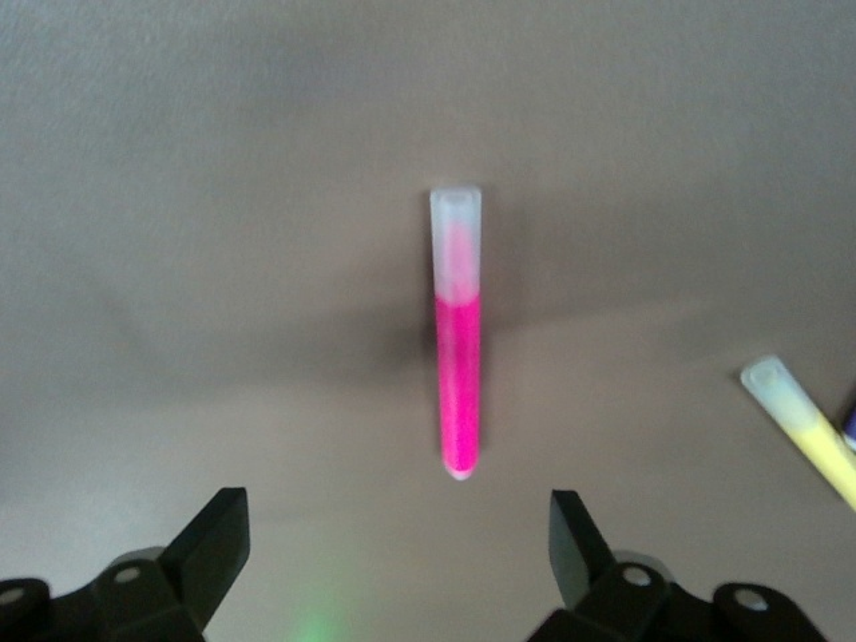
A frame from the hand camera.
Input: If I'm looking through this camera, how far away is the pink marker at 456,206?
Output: 15.9 centimeters, roughly.
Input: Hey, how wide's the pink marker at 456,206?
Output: 1.5 centimeters or so.
